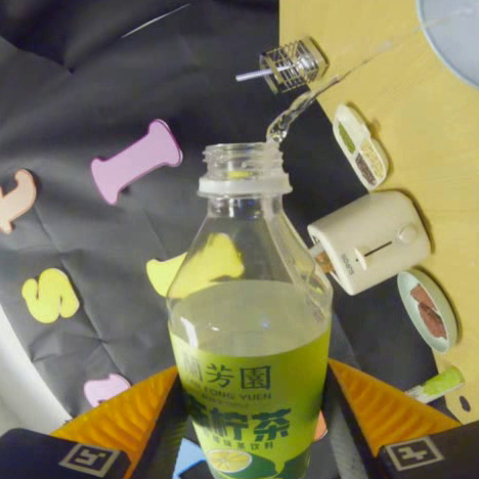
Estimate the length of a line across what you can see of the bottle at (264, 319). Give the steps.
True size: about 5.1 cm
Opposite edges: (169, 319), (331, 319)
Apparent size = 331 - 169 = 162 px
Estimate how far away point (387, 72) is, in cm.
39.3
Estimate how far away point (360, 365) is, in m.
0.790
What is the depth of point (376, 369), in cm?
78.2
